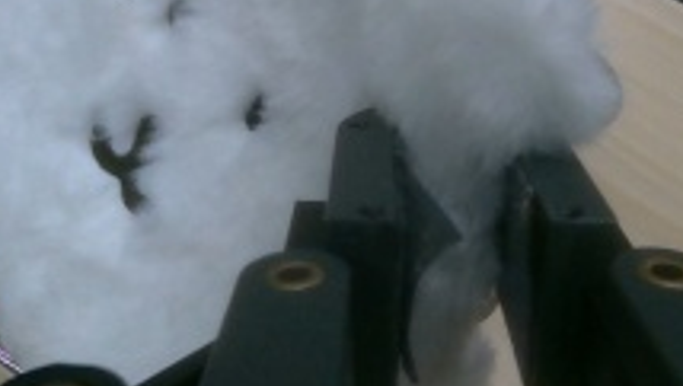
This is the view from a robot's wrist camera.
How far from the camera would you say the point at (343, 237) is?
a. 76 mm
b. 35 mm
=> a
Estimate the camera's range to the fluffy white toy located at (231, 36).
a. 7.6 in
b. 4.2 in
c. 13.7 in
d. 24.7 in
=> b
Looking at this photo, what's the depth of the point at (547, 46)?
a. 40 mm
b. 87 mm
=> b
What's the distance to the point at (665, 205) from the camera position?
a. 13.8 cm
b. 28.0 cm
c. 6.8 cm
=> b
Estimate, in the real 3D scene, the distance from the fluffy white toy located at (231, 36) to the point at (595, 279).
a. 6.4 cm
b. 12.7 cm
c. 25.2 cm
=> a
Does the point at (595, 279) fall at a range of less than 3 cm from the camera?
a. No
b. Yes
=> a
